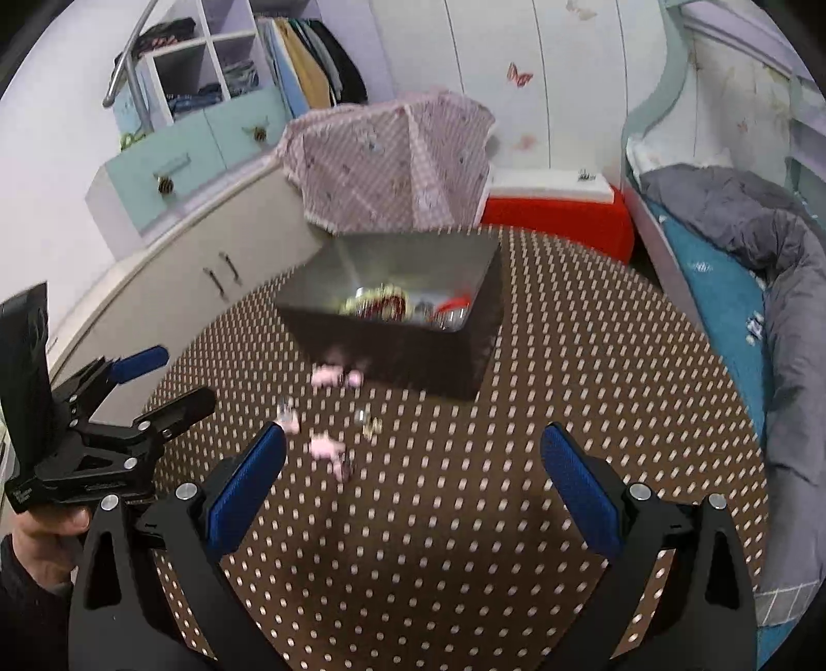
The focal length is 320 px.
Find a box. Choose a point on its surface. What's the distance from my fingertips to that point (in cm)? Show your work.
Where the fingertips would meet: at (414, 425), depth ≈ 12.9 cm
Box: at (434, 266), depth ≈ 24.8 cm
Ahead = object depth - fingertip depth = 24.8 - 12.9 = 11.9 cm
Right of the fingertips ≈ 1.7 cm
Down from the fingertips ≈ -9.2 cm
Straight-line distance = sqrt(ahead^2 + right^2 + down^2) = sqrt(11.9^2 + 1.7^2 + (-9.2)^2) = 15.1 cm
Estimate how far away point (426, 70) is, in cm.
112.8
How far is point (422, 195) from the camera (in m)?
0.851
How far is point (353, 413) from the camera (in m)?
0.213
